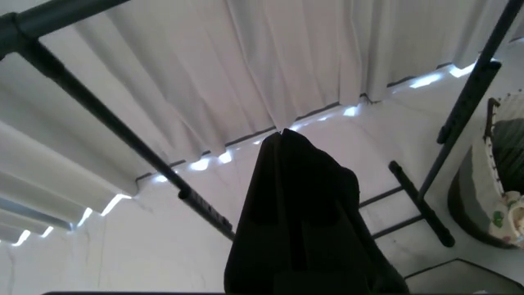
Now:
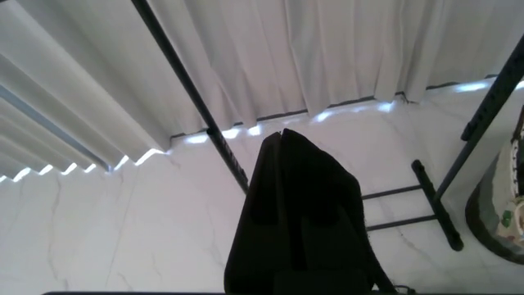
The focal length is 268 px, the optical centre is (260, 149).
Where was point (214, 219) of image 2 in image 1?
[200, 262]
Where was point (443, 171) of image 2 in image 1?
[421, 169]
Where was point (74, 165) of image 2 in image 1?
[28, 232]
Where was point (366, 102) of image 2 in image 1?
[332, 108]
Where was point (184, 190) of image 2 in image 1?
[161, 236]
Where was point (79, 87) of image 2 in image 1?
[16, 148]
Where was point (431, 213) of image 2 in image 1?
[418, 213]
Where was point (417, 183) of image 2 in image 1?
[398, 184]
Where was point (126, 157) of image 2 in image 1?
[89, 210]
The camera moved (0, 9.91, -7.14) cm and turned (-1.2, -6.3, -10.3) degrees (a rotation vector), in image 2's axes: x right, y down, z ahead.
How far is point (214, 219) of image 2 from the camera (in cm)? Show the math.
In image 1: (200, 262)
Lens distortion: small
Without the rotation = (200, 262) rotated by (1.2, 6.3, 10.3) degrees = (213, 244)
Shift in y = 244 - 219 = 25 px
Pixels from centre = 244 - 149 = 95 px
Depth = (focal length * move down - pixels from centre * move ahead) / shift = (268 * 9.91 - 95 * (-7.14)) / 25 = (2655.88 - (-678.3)) / 25 = 3334.18 / 25 = 133.4 cm
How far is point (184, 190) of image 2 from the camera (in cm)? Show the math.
In image 1: (161, 236)
Lens distortion: small
Without the rotation = (161, 236) rotated by (1.2, 6.3, 10.3) degrees = (181, 211)
Shift in y = 211 - 190 = 21 px
Pixels from centre = 211 - 149 = 62 px
Depth = (focal length * move down - pixels from centre * move ahead) / shift = (268 * 9.91 - 62 * (-7.14)) / 21 = (2655.88 - (-442.68)) / 21 = 3098.56 / 21 = 147.6 cm
